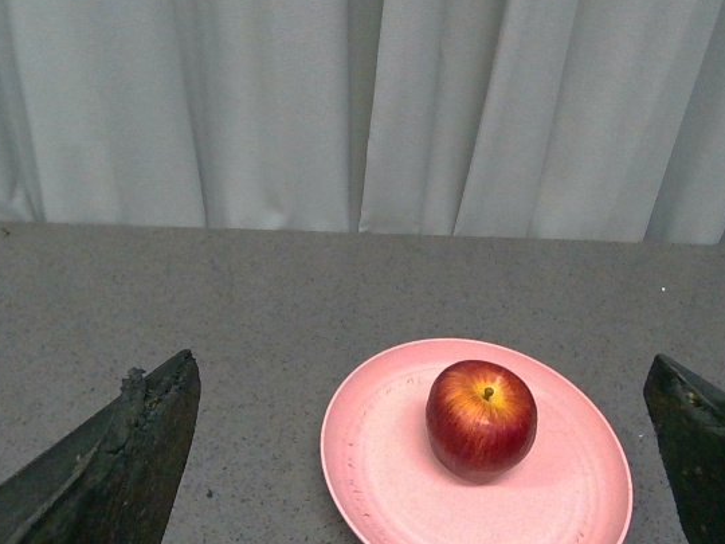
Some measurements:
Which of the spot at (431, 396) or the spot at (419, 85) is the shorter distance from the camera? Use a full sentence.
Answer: In the depth comparison of the spot at (431, 396) and the spot at (419, 85), the closer one is the spot at (431, 396).
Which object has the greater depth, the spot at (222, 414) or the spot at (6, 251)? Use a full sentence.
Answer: Comparing the spot at (222, 414) with the spot at (6, 251), the object at greater depth is the spot at (6, 251).
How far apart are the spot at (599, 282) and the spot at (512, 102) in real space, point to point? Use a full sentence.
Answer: The distance from the spot at (599, 282) to the spot at (512, 102) is 23.7cm.
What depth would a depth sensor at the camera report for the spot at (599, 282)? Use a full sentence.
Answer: Looking through the camera, the spot at (599, 282) is about 63.8cm away.
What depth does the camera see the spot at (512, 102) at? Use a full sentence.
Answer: The picture puts the spot at (512, 102) at a depth of 60.9cm.
